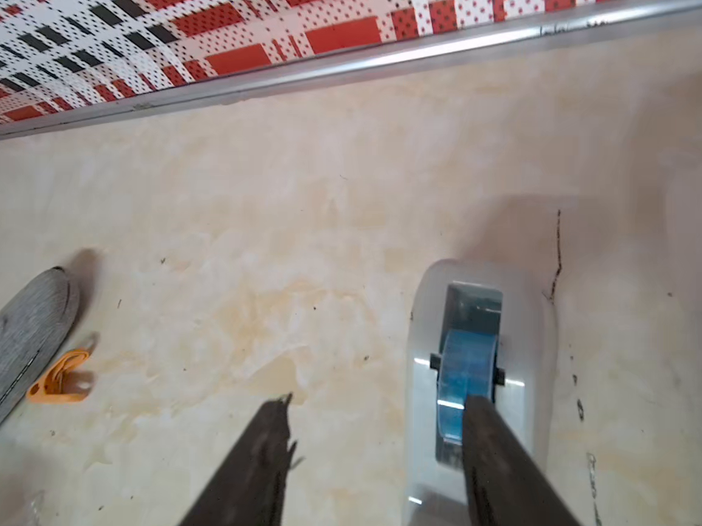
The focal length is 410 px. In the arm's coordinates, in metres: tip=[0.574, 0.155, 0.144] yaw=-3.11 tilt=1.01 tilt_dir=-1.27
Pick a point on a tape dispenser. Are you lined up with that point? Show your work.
Tape dispenser: at (530, 350)
Where the gripper would land if lowered straight down: (443, 436)
Error right in the image ≈ 0.035 m
Error up in the image ≈ 0.027 m
Image right, in the arm's axes = (cos(yaw), sin(yaw)) = (cos(-3.11), sin(-3.11)) = (-1.000, -0.032)
Image up, in the arm's axes = (-sin(yaw), cos(yaw)) = (0.032, -1.000)
Move = error right × image right + error up × image up = 0.035 × (-1.000, -0.032) + 0.027 × (0.032, -1.000) = (-0.034, -0.028) m
Target = tip + move = (0.574, 0.155) + (-0.034, -0.028) = (0.540, 0.127) m
Distance to move = √((-0.034)² + (-0.028)²) = 0.044 m
Lined up (within 0.02 m)? 0.044 ≥ 0.02, so no
